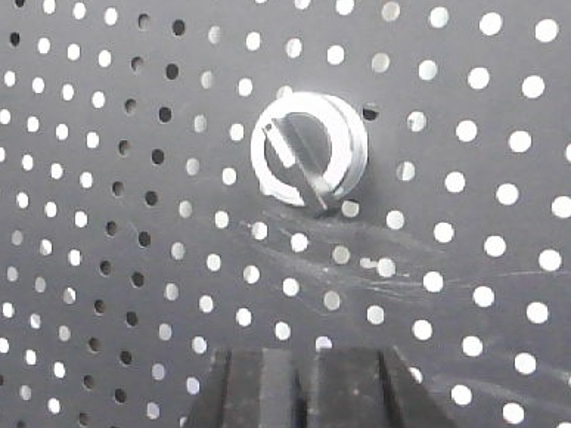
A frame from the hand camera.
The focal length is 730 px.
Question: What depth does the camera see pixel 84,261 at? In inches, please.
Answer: 11.9in.

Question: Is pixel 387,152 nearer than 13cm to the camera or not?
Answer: No.

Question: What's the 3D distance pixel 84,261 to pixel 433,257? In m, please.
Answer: 0.146m.

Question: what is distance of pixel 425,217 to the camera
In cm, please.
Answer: 23.7cm.

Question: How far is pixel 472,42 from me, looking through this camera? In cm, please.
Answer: 22.7cm.

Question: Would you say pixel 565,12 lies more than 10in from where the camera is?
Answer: No.

